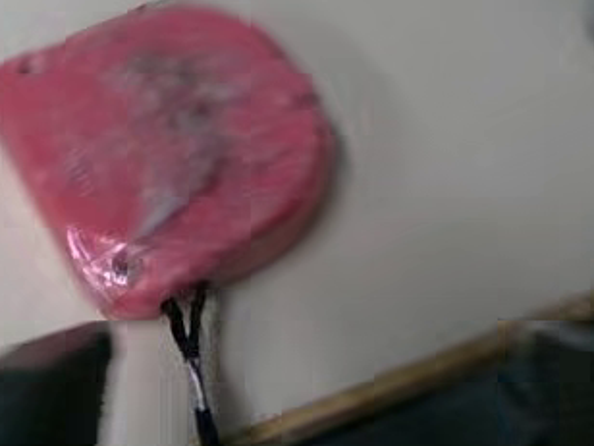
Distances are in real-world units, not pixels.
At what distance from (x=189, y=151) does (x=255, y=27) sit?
33 mm

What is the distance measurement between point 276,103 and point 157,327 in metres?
0.05

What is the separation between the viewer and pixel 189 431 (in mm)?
133

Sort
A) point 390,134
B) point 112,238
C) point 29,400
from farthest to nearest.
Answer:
1. point 390,134
2. point 112,238
3. point 29,400

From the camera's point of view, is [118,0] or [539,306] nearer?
[539,306]

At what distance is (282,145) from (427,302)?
4.1cm

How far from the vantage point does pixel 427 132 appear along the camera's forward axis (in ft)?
0.55

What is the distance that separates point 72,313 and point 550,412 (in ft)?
0.28

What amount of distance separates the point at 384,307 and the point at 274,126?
1.61 inches

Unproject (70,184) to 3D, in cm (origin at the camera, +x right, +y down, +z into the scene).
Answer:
(-4.1, -0.7, 13.6)

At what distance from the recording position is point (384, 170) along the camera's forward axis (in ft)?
0.53

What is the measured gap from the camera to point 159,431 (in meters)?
0.13

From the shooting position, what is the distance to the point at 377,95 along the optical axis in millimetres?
171

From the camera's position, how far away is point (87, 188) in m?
0.14

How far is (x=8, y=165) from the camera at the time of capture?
0.506 ft

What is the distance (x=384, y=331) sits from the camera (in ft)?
0.48

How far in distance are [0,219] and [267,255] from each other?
5.4 centimetres

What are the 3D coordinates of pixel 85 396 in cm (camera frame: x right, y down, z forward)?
(-2.6, 2.1, 8.9)

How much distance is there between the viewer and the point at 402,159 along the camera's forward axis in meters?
0.16

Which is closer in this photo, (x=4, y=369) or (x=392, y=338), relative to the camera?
(x=4, y=369)

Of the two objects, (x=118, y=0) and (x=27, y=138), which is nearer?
(x=27, y=138)

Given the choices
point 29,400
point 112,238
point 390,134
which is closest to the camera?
point 29,400

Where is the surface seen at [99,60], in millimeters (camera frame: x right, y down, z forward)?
(-39, -32, 150)
